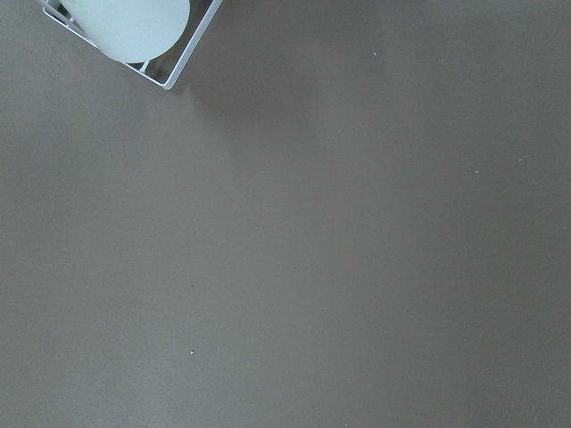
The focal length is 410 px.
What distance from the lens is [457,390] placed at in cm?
38.1

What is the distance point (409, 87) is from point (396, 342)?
232 mm

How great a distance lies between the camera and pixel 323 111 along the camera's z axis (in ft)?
1.228

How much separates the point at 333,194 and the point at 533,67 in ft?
0.684

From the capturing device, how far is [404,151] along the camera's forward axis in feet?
1.224

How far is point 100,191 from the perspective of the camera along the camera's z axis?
38.6cm

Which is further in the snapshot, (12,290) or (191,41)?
(12,290)

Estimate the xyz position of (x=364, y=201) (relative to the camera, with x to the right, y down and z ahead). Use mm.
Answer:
(71, -14, 377)

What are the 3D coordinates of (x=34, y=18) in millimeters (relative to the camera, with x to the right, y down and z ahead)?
(-232, -183, 380)

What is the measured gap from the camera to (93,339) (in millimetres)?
392

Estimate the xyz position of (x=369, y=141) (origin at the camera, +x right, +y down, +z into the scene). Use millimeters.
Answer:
(76, -68, 374)

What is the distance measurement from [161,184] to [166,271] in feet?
0.267

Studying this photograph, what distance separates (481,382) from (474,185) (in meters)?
0.182

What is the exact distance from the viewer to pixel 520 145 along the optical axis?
1.209 feet

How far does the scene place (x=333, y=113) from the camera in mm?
374

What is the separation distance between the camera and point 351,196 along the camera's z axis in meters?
0.377

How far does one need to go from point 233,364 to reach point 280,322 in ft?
0.196

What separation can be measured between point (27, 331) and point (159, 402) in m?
0.143

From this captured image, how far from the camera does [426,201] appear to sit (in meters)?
0.374
